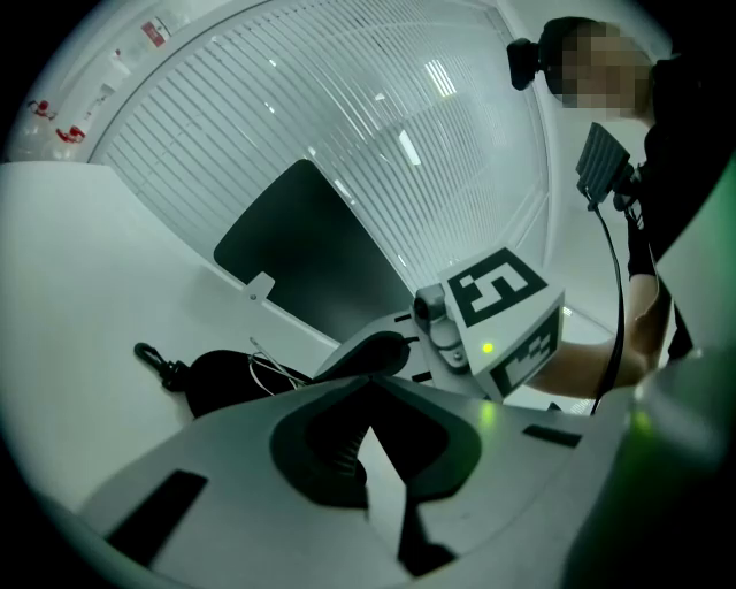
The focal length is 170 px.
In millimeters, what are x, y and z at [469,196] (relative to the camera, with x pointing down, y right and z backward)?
(-332, 343, -490)

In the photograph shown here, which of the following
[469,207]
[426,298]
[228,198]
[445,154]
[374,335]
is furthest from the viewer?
[469,207]

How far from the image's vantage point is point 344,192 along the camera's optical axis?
0.329 metres

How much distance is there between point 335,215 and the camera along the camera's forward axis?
0.291 m

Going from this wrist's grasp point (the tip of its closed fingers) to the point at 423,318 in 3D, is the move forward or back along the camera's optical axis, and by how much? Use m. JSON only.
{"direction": "forward", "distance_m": 0.022}

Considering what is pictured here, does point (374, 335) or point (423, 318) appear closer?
point (423, 318)

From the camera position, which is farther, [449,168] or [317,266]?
[449,168]

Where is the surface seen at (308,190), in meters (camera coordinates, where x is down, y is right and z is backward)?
(-0.170, -0.096, -0.251)

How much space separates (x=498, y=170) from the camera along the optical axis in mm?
505

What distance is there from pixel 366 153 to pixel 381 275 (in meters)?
0.269

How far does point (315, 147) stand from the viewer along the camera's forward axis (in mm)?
256

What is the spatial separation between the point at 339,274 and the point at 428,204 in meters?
0.317

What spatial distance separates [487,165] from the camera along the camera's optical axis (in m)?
0.467

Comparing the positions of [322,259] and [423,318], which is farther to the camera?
[322,259]

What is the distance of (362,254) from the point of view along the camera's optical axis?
1.160 ft

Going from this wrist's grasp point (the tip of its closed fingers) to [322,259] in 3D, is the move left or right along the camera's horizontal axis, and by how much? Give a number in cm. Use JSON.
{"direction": "left", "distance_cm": 9.3}

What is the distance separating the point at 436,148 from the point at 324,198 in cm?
35.5

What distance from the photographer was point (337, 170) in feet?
0.983

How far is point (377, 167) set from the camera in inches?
13.00

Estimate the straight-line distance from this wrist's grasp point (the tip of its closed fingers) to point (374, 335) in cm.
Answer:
4.7

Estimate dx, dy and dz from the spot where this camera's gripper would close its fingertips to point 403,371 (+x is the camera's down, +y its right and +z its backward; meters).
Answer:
(0.003, 0.018, -0.011)

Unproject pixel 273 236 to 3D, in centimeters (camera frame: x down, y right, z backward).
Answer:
(-9.6, -15.5, -25.7)

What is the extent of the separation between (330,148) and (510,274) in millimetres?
356

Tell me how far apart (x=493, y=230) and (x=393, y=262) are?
53.1 centimetres

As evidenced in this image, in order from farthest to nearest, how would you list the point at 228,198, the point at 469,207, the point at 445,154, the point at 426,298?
1. the point at 469,207
2. the point at 445,154
3. the point at 228,198
4. the point at 426,298

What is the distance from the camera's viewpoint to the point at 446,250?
1.767 ft
